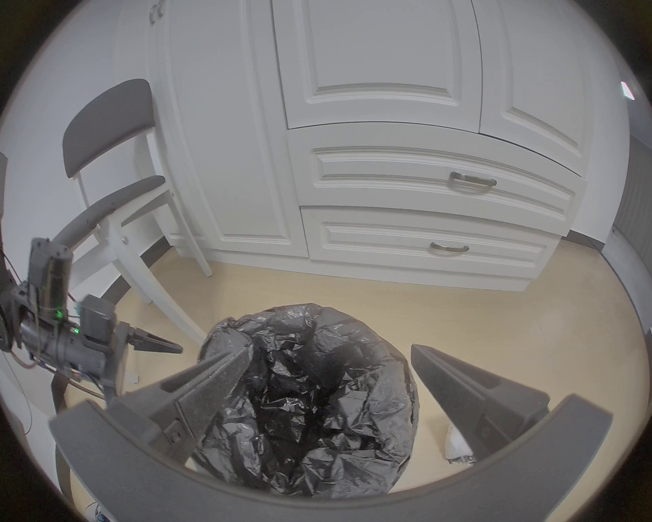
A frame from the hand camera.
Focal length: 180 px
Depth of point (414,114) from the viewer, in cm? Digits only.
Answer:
25.0
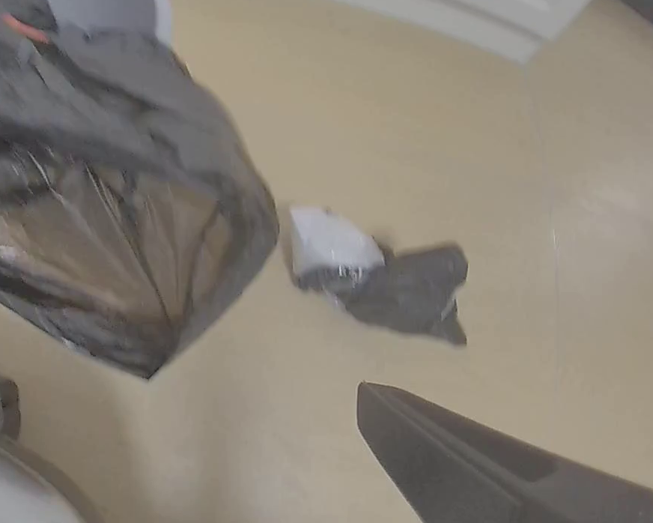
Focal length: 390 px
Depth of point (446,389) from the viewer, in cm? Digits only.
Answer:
49.7
